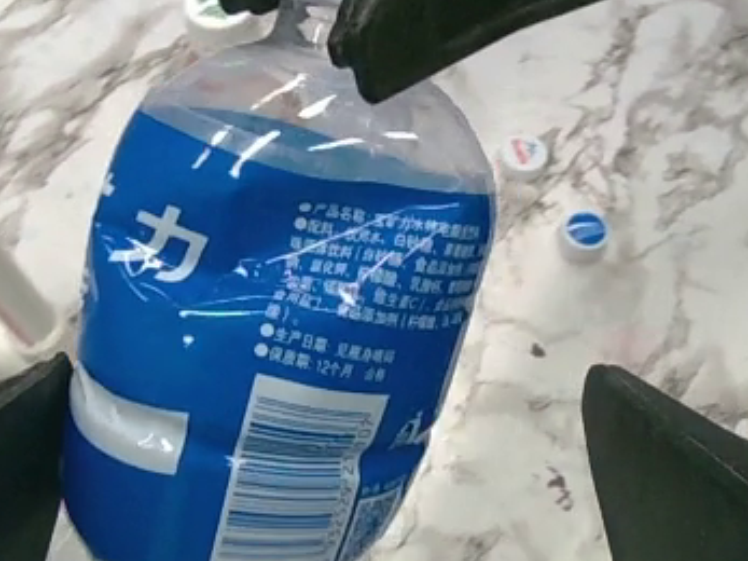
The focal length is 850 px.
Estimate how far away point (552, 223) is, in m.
0.552
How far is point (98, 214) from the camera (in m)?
0.134
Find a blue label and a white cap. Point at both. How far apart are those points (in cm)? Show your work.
Blue label: at (279, 313), depth ≈ 12.2 cm
White cap: at (585, 234), depth ≈ 53.3 cm
Difference in the image plane ≈ 15.2 cm
Depth difference = 53.3 − 12.2 = 41.1 cm
Distance = √(difference in the image plane² + depth difference²) = √(15.2² + 41.1²) = 43.8 cm
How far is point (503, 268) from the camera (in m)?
0.535
